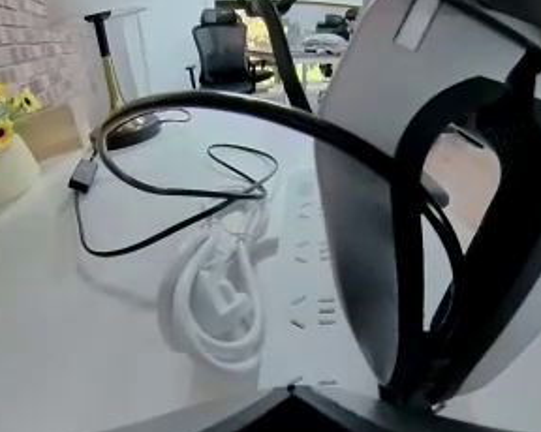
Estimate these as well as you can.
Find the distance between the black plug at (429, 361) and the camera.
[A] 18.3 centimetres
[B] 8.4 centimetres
B
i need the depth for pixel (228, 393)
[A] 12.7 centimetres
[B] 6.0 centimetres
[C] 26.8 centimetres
A
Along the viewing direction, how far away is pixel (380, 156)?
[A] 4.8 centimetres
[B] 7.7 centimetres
B
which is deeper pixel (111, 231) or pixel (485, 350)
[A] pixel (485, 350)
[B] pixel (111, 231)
B
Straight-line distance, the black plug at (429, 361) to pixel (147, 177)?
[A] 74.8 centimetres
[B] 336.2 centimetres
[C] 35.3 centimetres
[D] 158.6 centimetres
C
